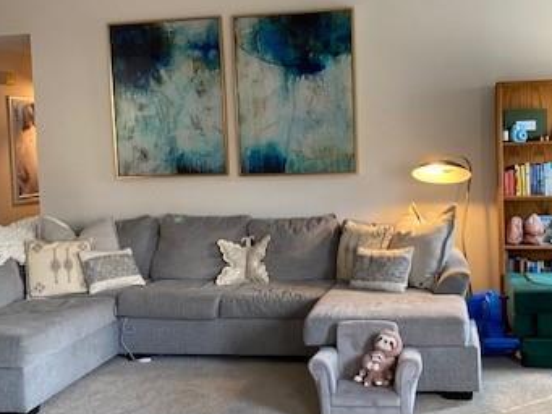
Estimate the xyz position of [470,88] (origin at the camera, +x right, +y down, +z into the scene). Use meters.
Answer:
(1.40, -0.86, 5.55)

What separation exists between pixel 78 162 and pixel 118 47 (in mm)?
986

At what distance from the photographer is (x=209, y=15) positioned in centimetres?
595

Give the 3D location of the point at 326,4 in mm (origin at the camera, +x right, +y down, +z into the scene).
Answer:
(373, -1504, 5736)

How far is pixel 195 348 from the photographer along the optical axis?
16.9 feet

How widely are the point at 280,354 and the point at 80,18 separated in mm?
3148

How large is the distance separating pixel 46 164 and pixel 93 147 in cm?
43

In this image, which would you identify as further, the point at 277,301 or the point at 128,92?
the point at 128,92

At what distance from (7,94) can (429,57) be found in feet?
13.8

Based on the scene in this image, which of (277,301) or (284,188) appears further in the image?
(284,188)

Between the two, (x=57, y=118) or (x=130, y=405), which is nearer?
(x=130, y=405)

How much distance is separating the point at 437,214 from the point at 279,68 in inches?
63.1

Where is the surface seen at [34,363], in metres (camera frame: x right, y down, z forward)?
(-1.29, 0.84, 4.24)

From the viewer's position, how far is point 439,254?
4961 millimetres

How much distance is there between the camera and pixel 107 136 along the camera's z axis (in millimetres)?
6278

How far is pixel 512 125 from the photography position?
531 centimetres

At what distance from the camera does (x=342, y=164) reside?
579 centimetres

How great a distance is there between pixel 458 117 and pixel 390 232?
1.05 metres

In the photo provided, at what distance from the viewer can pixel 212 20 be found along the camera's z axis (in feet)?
19.5

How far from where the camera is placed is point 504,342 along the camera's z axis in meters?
4.95

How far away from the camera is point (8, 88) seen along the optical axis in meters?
7.62
